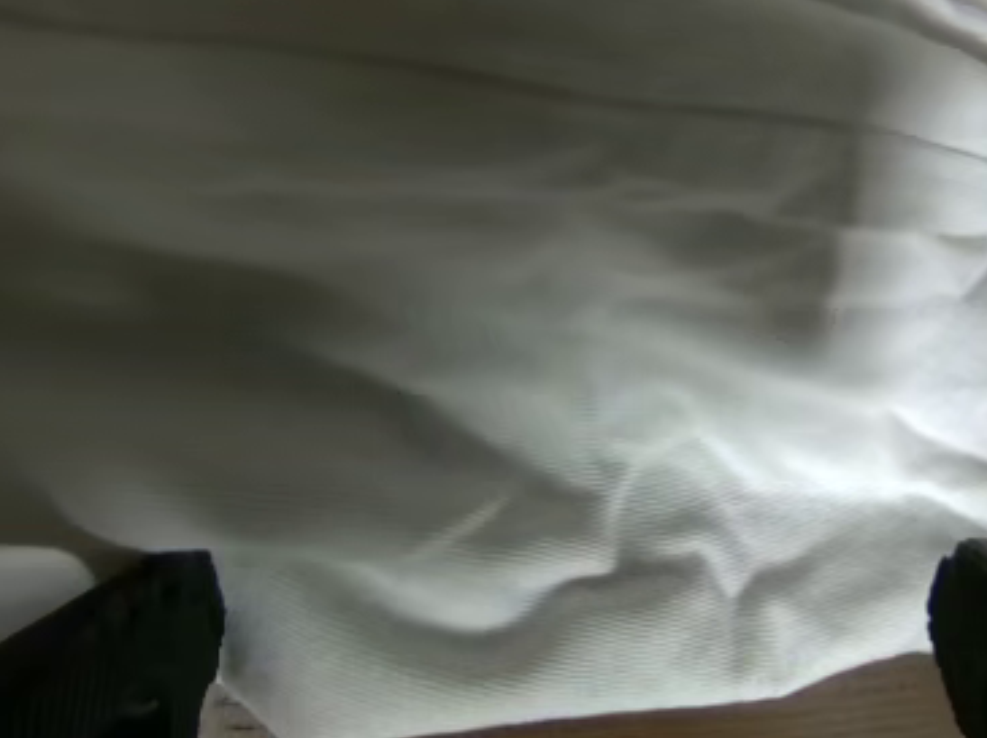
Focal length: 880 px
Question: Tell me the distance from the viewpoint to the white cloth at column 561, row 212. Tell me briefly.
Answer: The depth is 10.7 cm.

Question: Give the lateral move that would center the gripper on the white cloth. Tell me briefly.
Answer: Estimate: 0.1 cm left.

